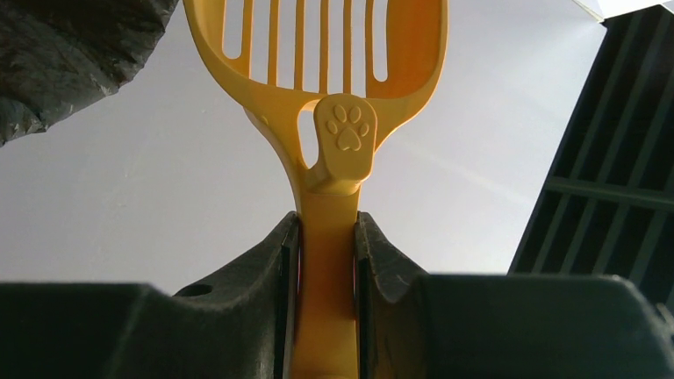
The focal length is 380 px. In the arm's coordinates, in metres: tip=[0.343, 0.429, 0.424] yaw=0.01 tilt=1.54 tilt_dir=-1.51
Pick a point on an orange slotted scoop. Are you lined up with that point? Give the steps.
Orange slotted scoop: pixel (355, 120)
Spot straight below the gripper: (20, 118)
Offset right in the image ≈ 0.043 m
Offset up in the image ≈ -0.005 m
Image right, in the arm's axes = (cos(yaw), sin(yaw)) = (cos(0.01), sin(0.01)) = (1.000, 0.010)
Image up, in the arm's axes = (-sin(yaw), cos(yaw)) = (-0.010, 1.000)
Move = offset right × image right + offset up × image up = 0.043 × (1.000, 0.010) + (-0.005) × (-0.010, 1.000) = (0.043, -0.005) m
Target = tip + move = (0.343, 0.429) + (0.043, -0.005) = (0.386, 0.424) m
Length of the move = √(0.043² + (-0.005)²) = 0.043 m
Lined up (within 0.02 m)? 0.043 ≥ 0.02, so no
